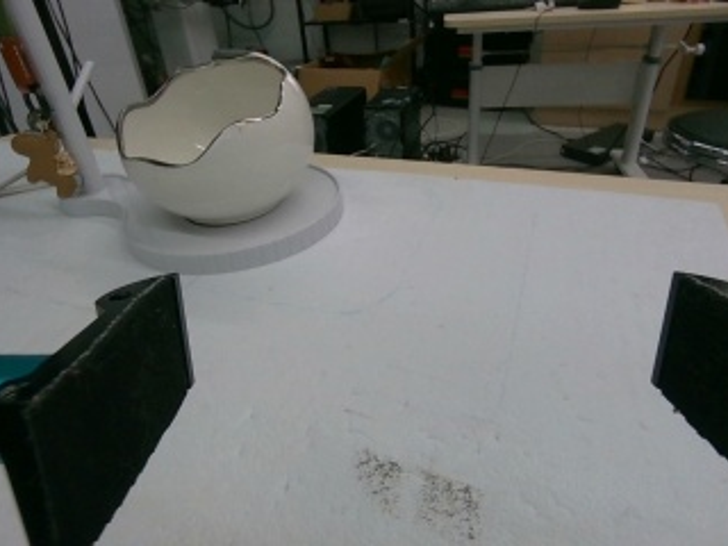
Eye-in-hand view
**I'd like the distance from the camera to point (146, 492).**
It's about 19.5 centimetres away.

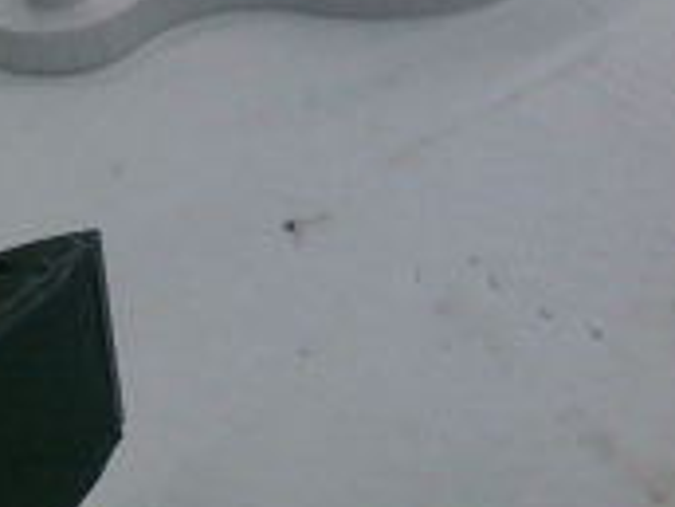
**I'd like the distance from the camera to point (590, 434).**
It's about 19.6 centimetres away.

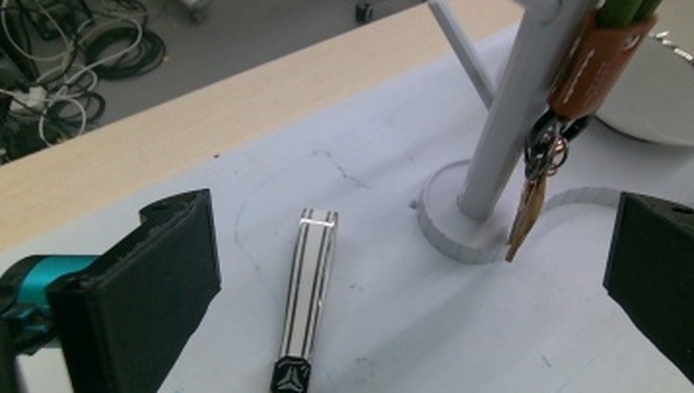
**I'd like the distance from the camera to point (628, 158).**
It's about 24.0 centimetres away.

